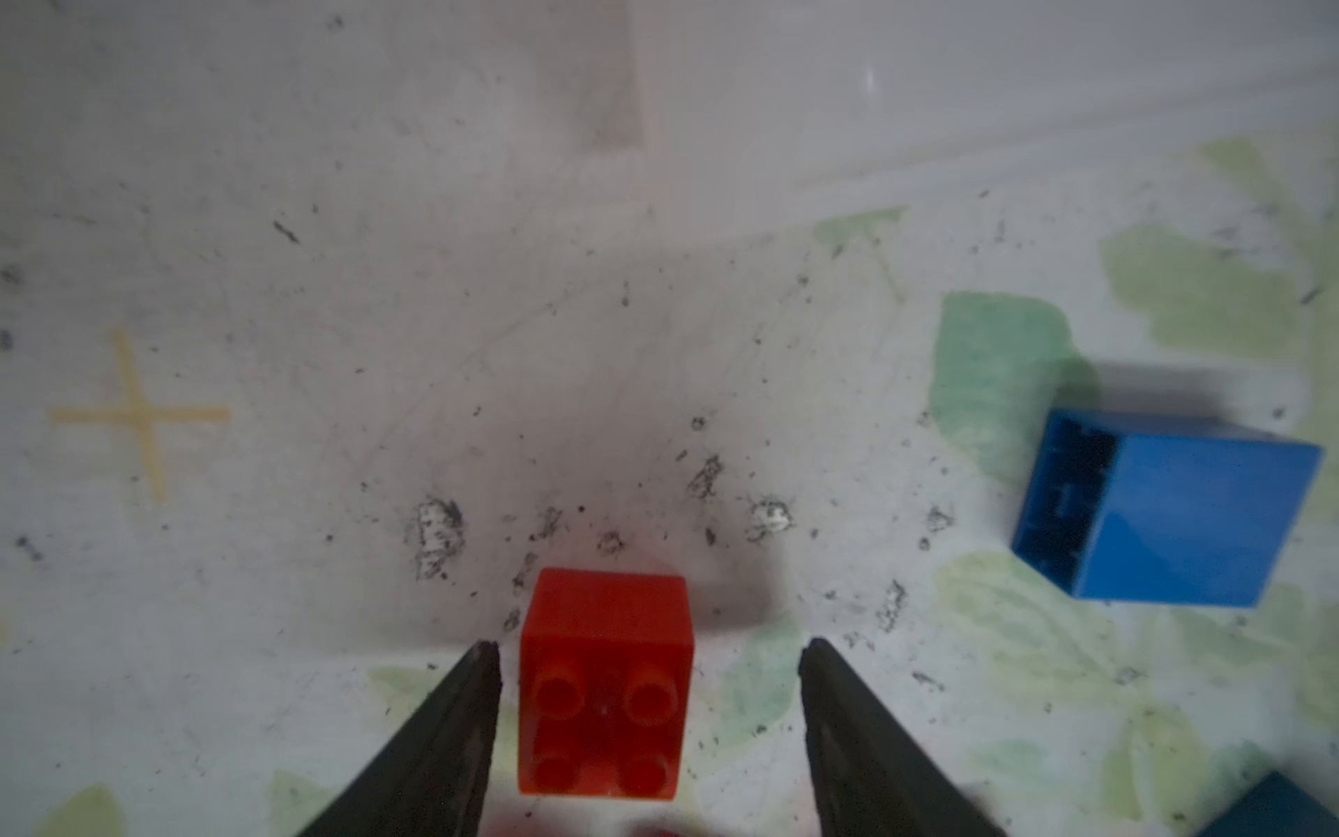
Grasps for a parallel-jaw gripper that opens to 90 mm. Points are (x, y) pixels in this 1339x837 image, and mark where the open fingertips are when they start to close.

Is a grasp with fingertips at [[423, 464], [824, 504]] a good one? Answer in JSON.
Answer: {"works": false, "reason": "misses"}

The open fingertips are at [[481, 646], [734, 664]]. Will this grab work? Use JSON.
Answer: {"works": true}

